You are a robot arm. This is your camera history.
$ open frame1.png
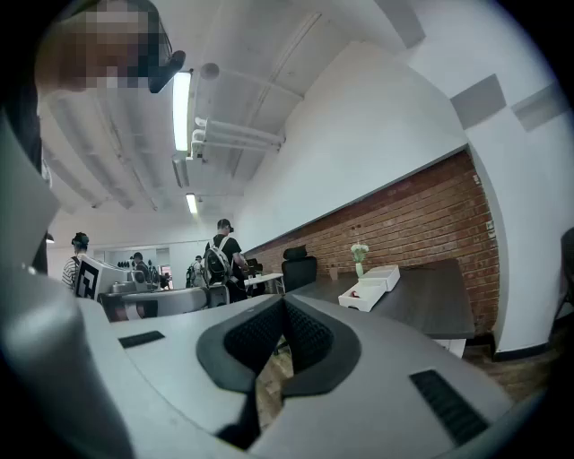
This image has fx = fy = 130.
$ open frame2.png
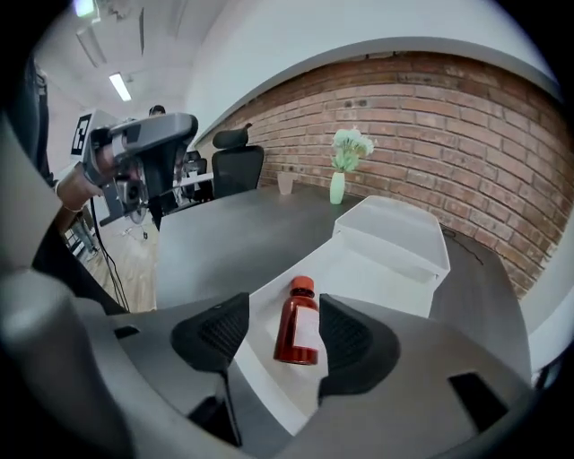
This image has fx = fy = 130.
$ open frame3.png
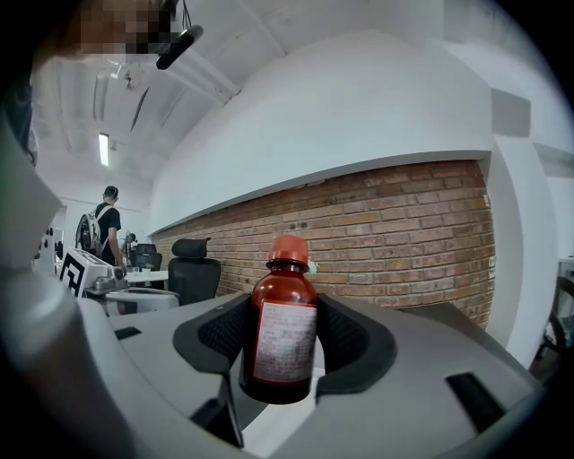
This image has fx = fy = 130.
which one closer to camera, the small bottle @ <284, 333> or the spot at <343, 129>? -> The small bottle @ <284, 333>
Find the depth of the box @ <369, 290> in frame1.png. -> 0.69m
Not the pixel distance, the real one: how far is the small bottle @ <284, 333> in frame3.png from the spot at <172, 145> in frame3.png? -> 3.55m
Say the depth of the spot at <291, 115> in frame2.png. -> 0.72m
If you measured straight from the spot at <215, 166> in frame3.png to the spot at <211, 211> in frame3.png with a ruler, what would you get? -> 0.41m
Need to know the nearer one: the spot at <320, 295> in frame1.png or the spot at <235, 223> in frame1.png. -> The spot at <320, 295> in frame1.png
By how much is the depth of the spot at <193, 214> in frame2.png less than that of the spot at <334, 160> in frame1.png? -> 0.73m
